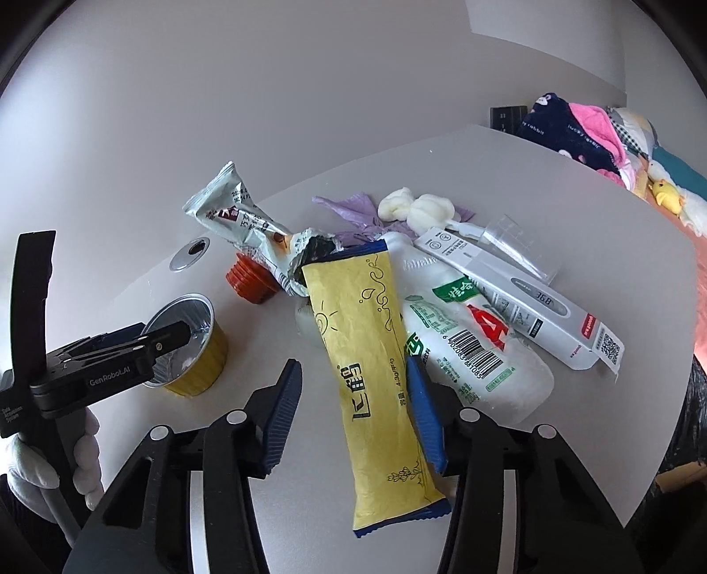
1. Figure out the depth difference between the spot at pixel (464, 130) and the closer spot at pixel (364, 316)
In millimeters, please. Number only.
308
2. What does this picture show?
Black gripper jaws reach over a pale table scattered with used packaging, including a yellow wrapper, a white box and a crumpled silver packet, with a pile of fabrics in the background.
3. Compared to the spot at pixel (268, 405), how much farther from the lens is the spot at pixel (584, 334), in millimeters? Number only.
29
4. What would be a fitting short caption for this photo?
Robot gripper over tabletop litter
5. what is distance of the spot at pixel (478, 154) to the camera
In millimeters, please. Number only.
337
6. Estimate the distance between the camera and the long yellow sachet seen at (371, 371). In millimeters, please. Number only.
110
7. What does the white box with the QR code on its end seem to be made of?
Thin cardboard
